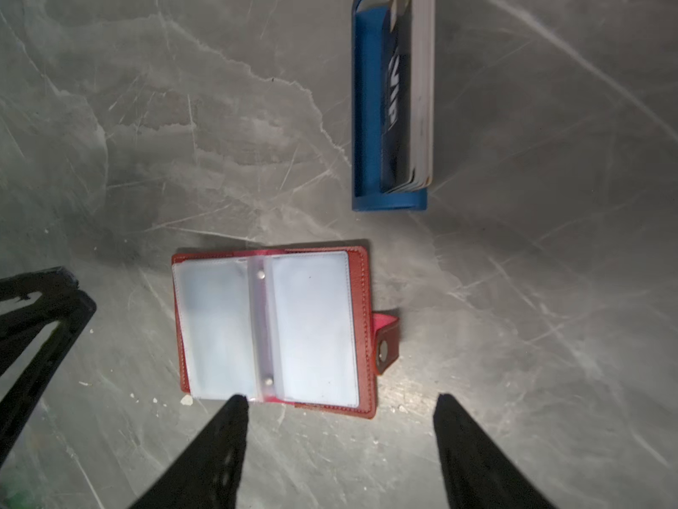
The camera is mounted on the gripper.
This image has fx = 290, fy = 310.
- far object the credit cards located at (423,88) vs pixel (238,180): Pixel (238,180).
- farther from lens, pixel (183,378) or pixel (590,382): Pixel (183,378).
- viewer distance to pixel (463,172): 16.5 cm.
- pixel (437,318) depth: 17.6 cm.
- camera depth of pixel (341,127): 18.3 cm.
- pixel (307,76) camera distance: 18.6 cm.
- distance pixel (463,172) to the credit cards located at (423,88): 6.9 cm.
